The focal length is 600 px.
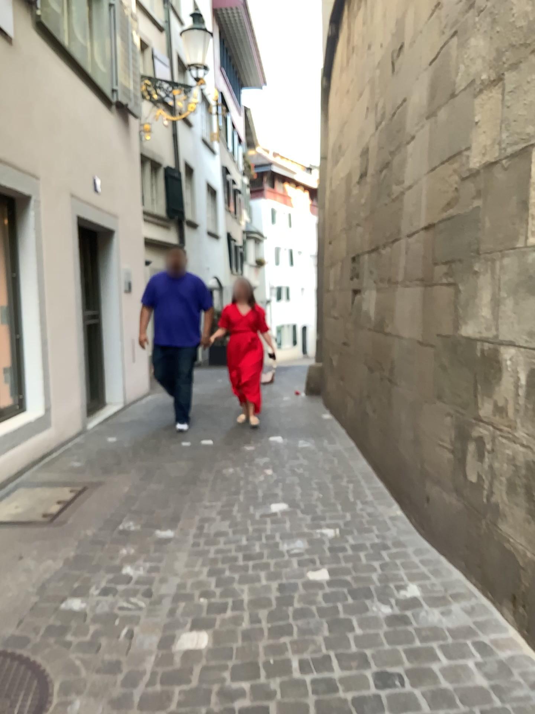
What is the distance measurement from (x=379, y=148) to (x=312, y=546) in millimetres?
2939

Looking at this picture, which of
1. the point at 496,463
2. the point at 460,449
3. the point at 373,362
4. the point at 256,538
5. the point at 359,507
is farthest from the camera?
the point at 373,362

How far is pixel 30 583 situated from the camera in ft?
8.82

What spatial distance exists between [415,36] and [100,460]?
3657 mm

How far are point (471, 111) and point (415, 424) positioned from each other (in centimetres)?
160

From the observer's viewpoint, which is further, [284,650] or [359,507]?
[359,507]

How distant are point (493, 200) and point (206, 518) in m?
2.27

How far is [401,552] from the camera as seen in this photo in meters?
2.85

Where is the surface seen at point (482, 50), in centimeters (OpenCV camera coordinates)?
(88, -122, 246)

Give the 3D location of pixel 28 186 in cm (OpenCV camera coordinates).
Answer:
(-180, -123, 455)

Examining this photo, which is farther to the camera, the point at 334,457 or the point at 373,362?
the point at 334,457

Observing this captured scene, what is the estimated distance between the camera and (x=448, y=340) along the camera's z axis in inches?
110

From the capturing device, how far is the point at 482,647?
81.5 inches

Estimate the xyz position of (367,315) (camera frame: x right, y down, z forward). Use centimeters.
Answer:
(79, -26, 466)

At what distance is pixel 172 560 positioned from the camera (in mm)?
2902

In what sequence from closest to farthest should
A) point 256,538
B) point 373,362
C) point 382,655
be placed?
1. point 382,655
2. point 256,538
3. point 373,362

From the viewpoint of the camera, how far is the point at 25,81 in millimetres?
4551

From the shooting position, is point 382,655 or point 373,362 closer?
point 382,655

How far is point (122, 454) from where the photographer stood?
4891 millimetres

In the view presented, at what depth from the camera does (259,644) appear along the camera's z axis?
216 cm

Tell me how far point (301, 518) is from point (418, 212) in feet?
5.94

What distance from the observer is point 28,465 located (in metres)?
4.48

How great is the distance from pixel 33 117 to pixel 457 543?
4303 millimetres
